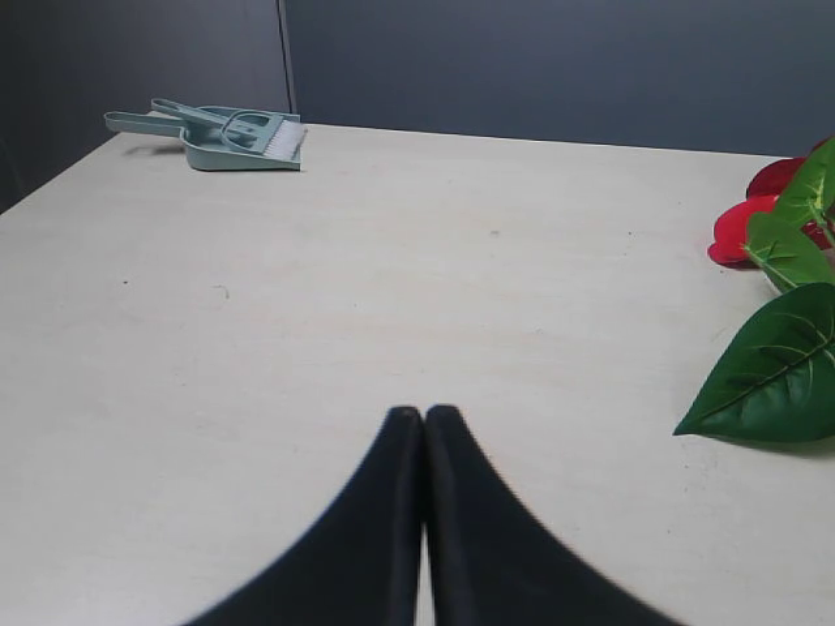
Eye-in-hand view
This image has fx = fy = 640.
<question>how far in front of the tool tip is the red flower at (780, 369), along the approach
Reply in plain English.</question>
<answer>Close to 19.7 cm.</answer>
<question>How much left-right adjustment before the fingers are lined up with the red flower at (780, 369)? Reply in plain English.</question>
<answer>About 18.7 cm right, I think.</answer>
